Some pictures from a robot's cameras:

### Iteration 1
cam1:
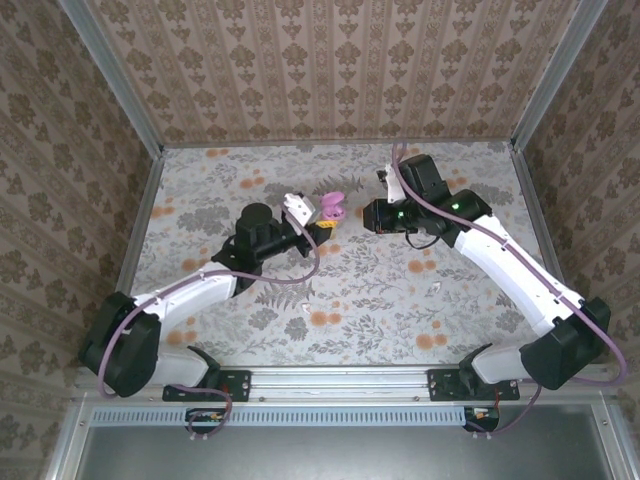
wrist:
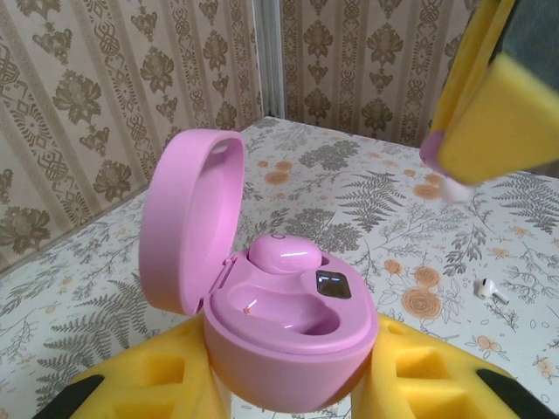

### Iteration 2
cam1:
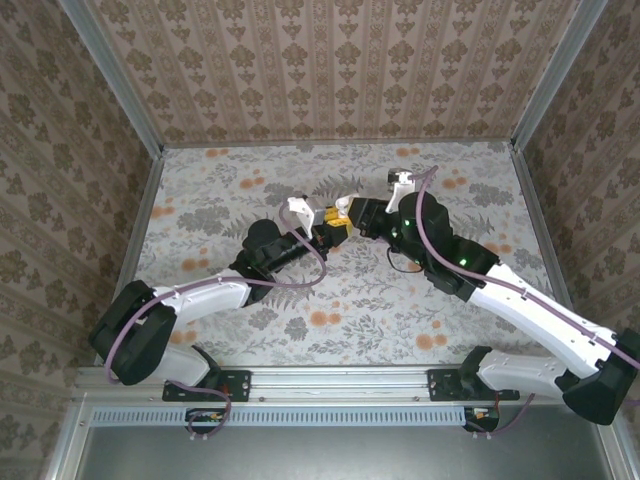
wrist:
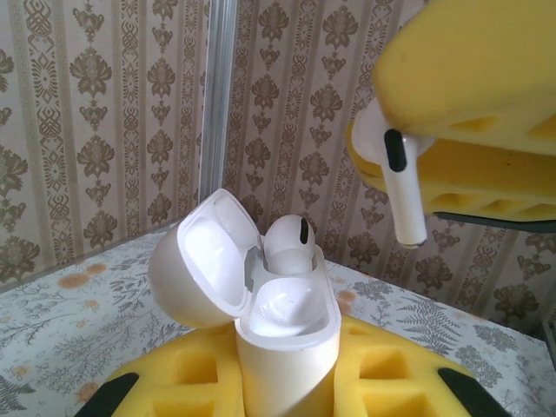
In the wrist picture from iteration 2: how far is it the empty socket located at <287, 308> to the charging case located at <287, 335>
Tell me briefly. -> About 0.6 cm apart.
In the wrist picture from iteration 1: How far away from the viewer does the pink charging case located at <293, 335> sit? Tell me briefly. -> Roughly 6.3 cm from the viewpoint.
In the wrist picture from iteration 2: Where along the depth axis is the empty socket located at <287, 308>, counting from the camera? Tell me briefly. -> 6.8 cm.
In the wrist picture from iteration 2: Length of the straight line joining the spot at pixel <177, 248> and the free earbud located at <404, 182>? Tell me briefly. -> 4.3 cm
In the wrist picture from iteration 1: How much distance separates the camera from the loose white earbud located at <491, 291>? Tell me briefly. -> Estimated at 35.5 cm.
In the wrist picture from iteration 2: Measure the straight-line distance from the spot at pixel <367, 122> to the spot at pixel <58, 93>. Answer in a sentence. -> It's about 56.4 cm.
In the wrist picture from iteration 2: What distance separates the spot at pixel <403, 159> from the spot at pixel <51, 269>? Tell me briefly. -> Best guess: 62.4 cm.
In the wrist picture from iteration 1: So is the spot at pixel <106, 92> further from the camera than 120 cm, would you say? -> No.
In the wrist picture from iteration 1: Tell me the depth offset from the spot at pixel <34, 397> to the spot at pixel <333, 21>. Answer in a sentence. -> Depth difference is 35.5 cm.
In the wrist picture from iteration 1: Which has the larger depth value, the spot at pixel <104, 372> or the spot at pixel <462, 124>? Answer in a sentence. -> That would be the spot at pixel <462, 124>.
